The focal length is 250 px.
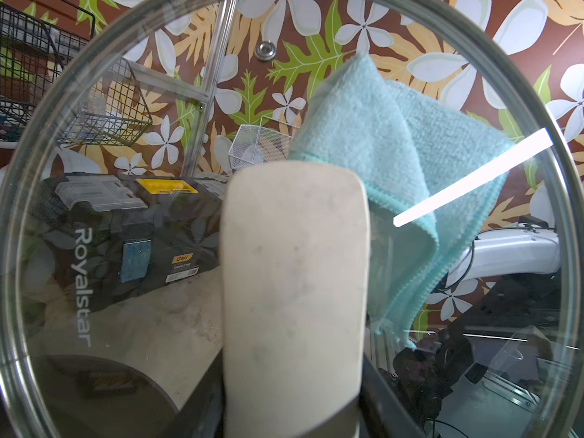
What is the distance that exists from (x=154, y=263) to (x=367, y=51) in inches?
26.99

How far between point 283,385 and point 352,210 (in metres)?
0.047

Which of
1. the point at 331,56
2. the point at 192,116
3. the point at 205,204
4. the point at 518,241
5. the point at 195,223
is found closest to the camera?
the point at 518,241

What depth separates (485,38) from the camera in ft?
0.381

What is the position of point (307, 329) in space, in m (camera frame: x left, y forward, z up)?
(-0.004, 0.064, -0.027)

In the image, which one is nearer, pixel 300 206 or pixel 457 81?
pixel 300 206

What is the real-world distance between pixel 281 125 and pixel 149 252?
0.480 m

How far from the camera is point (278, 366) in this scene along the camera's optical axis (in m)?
0.065

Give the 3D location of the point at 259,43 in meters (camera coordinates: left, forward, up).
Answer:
(0.092, 0.697, 0.471)

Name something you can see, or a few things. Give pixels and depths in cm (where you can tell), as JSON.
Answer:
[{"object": "handle", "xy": [294, 265], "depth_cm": 6.3}, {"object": "cloth", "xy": [394, 159]}, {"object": "clear lid", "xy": [106, 265]}]

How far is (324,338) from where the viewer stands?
65mm

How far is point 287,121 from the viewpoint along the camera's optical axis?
723 mm

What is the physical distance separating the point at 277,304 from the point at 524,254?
436 millimetres

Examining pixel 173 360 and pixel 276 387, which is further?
pixel 173 360

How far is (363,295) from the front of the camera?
6.6 centimetres

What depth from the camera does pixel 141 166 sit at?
67.2cm

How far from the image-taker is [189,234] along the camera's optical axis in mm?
539

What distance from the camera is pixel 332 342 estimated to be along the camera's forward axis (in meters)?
0.065
